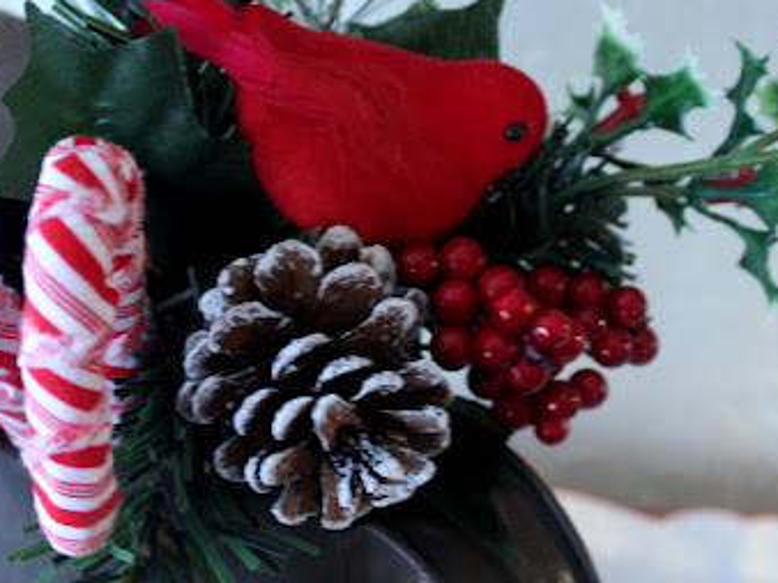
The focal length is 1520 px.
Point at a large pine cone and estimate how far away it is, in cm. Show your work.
Pixel: (318, 379)
Edge pixels: (270, 250), (369, 510)
Size in the image = √((369 - 270)² + (510 - 250)²) = 278 px
Real size ≈ 6.0 cm
Depth = focal length × real size / size in the image = 1520 × 6.0 / 278 = 32.8 cm
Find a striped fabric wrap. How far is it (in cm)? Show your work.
Pixel: (79, 332)
Edge pixels: (65, 554), (93, 139)
Size in the image = √((93 - 65)² + (554 - 139)²) = 416 px
Real size ≈ 8.1 cm
Depth = focal length × real size / size in the image = 1520 × 8.1 / 416 = 29.6 cm
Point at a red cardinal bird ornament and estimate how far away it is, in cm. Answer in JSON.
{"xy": [332, 97], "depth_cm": 34.1}
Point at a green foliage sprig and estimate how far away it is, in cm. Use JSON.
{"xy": [769, 157], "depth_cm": 36.6}
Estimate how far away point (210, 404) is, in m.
0.332
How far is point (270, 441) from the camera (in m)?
0.329
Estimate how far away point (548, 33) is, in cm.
51.3
